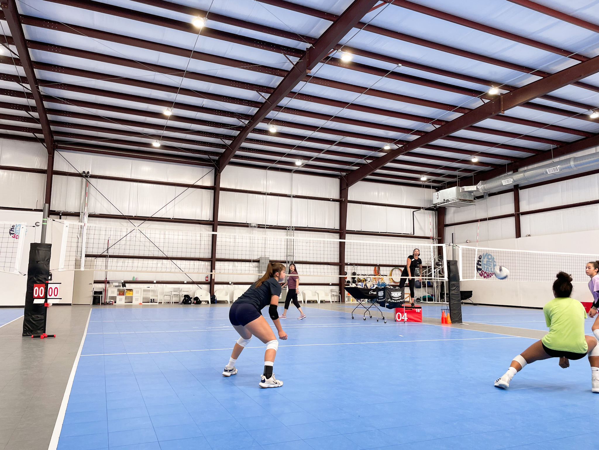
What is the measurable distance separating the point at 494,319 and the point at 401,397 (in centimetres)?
971

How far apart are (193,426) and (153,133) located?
15002 mm

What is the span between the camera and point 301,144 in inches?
687

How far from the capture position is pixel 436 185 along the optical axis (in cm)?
2306

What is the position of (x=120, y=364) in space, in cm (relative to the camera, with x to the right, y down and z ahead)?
(-222, 172, 498)

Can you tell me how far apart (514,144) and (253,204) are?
12.0 meters

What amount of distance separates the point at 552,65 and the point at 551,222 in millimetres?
8902

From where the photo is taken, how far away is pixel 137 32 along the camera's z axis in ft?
33.4

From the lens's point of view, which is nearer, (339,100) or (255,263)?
(339,100)

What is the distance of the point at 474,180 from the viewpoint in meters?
21.5

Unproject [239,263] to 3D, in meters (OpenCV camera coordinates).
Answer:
(-2.80, 1.81, 18.78)

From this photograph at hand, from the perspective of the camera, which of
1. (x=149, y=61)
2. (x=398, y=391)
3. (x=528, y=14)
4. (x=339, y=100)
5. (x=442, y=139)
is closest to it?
(x=398, y=391)

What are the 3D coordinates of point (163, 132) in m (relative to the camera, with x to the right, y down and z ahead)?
(-5.42, -3.69, 16.05)

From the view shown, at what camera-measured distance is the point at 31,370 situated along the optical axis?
452cm

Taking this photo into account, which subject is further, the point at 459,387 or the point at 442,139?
the point at 442,139

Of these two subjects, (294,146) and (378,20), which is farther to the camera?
(294,146)

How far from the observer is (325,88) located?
12.9 meters

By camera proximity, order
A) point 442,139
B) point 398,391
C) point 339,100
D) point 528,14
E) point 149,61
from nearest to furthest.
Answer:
point 398,391, point 528,14, point 149,61, point 339,100, point 442,139

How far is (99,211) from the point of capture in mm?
16953

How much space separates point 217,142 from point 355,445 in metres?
16.1

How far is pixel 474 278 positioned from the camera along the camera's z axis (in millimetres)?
20922

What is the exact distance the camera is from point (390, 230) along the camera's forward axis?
22031mm

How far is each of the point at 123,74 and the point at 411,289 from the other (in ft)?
35.9
